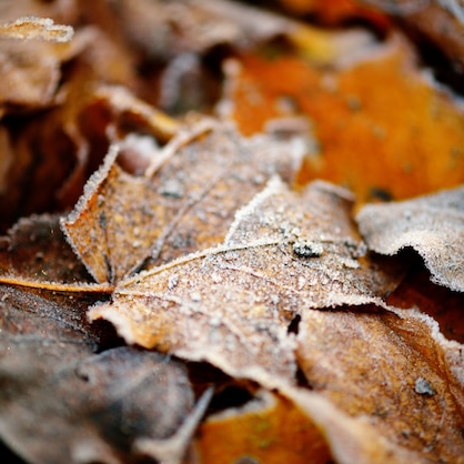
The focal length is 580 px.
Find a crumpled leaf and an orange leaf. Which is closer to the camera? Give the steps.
Crumpled leaf: at (252, 285), depth ≈ 8.5 cm
Orange leaf: at (370, 120), depth ≈ 13.3 cm
Depths: 8.5 < 13.3
Closer to the camera: crumpled leaf
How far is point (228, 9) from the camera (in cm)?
15.0
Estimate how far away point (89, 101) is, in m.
0.125
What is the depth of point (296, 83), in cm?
14.3
